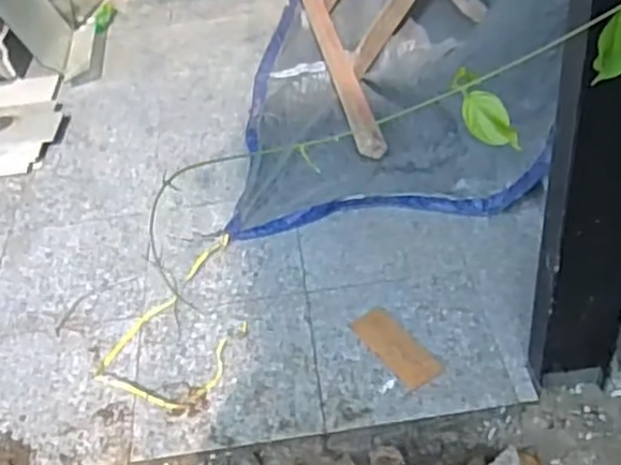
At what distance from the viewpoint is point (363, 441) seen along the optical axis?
147.9 centimetres

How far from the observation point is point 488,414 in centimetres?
146.9

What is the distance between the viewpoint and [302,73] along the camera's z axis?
94.34 inches

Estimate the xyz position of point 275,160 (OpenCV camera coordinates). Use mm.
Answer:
(-101, -208, 2109)

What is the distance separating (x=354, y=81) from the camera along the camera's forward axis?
2240 mm

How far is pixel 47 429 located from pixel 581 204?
113.5 centimetres

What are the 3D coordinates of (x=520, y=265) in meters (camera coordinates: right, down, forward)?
(0.499, 0.078, 1.730)

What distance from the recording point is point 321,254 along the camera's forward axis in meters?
1.814

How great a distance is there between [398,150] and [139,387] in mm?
953

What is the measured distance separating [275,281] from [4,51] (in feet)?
4.577

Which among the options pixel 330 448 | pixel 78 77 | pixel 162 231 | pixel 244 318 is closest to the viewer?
pixel 330 448

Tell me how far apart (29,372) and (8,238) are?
49.9cm

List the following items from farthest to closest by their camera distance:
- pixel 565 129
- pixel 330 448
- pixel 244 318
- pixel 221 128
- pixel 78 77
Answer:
pixel 78 77
pixel 221 128
pixel 244 318
pixel 330 448
pixel 565 129

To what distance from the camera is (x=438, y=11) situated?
88.99 inches

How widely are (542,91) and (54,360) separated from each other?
1223mm

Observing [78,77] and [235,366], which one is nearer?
[235,366]

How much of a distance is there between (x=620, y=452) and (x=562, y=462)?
0.112 m

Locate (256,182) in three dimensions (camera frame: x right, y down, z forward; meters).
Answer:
(-0.149, -0.139, 2.041)

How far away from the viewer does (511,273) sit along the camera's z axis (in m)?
1.714

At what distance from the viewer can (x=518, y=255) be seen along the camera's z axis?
1757mm

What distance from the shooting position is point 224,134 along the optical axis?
7.355 ft

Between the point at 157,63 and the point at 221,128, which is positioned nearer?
the point at 221,128

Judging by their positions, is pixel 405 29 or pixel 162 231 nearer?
pixel 162 231
